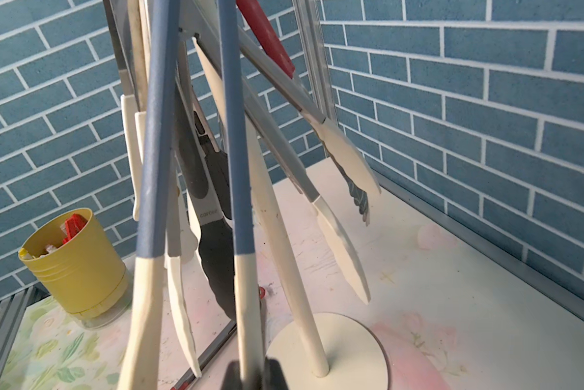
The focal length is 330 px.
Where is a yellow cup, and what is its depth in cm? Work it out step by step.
Location: (82, 271)
Opposite edges: (46, 224), (115, 304)
Apparent size = √((115 − 46)² + (304 − 224)²) = 106 px
Physical size ≈ 17.4 cm
Depth = focal length × physical size / apparent size = 330 × 17.4 / 106 = 54.2 cm
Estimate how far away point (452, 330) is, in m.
0.38
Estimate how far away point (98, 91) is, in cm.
61.8
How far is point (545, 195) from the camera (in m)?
0.36
